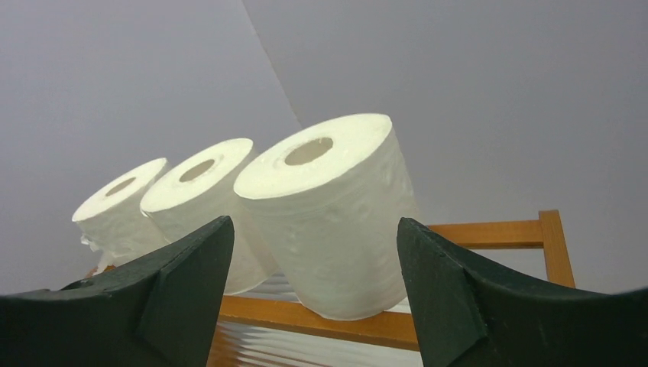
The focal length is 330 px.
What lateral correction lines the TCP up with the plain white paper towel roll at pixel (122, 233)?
left: 19.8 centimetres
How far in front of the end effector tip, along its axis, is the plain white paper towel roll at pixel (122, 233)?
9.3 centimetres
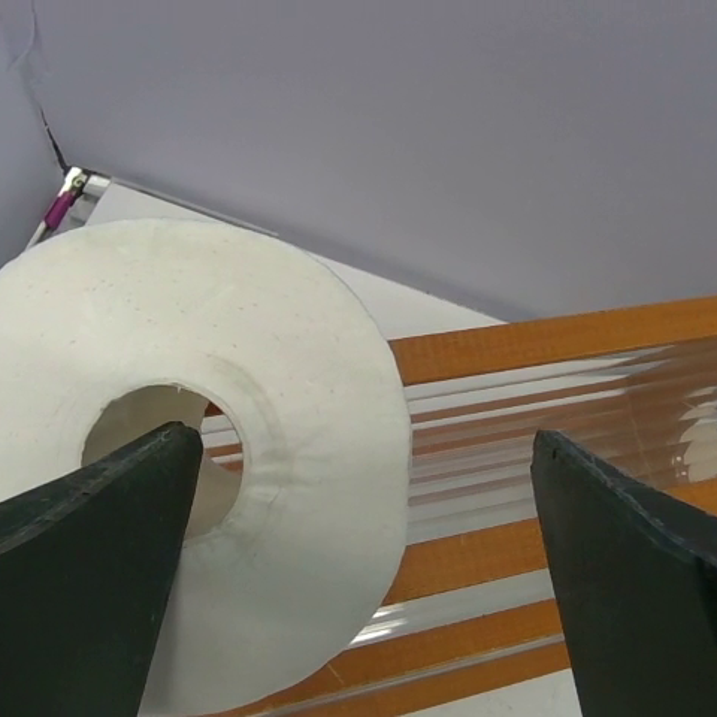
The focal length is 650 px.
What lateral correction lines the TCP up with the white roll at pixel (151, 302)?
left: 4.3 centimetres
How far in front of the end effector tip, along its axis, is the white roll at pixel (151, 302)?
1.3 centimetres
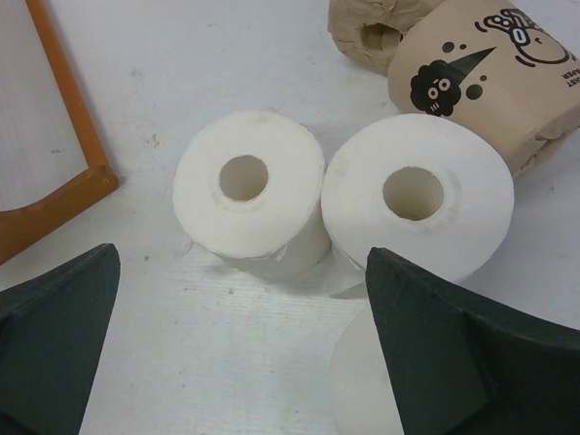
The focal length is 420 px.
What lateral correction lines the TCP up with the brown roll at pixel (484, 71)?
right: 15.4 centimetres
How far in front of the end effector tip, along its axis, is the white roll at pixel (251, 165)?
13.2 centimetres
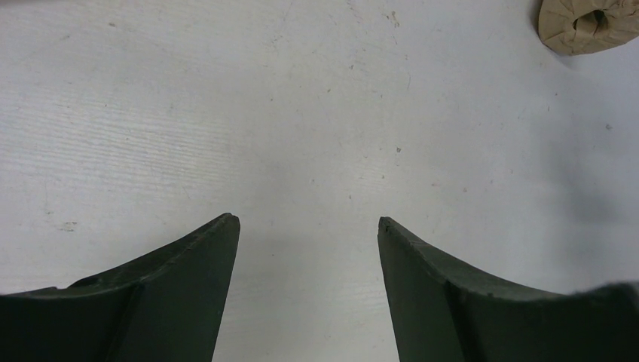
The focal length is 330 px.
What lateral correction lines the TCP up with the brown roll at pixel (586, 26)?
right: 31.9 centimetres
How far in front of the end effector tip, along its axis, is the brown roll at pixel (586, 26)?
30.8 centimetres
